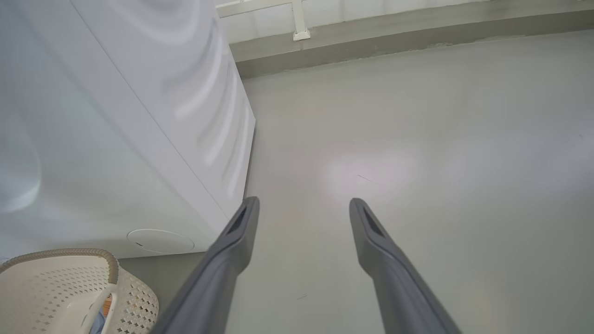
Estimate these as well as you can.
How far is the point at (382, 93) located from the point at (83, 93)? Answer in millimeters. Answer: 667 mm
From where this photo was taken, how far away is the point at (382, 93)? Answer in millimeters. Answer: 665 mm
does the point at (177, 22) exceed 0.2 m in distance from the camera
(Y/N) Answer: Y
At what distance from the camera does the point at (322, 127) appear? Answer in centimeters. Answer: 61.4 cm
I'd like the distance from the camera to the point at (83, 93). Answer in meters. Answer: 0.178 m
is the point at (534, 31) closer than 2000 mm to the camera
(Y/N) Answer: Y
